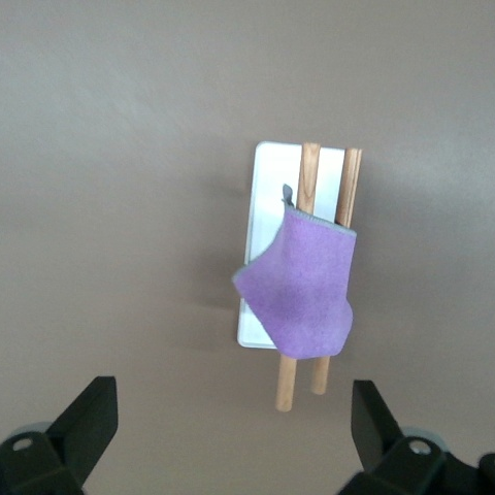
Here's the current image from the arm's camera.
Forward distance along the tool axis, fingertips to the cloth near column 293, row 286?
Close to 17.2 centimeters.
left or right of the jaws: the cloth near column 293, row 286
The cloth near column 293, row 286? right.
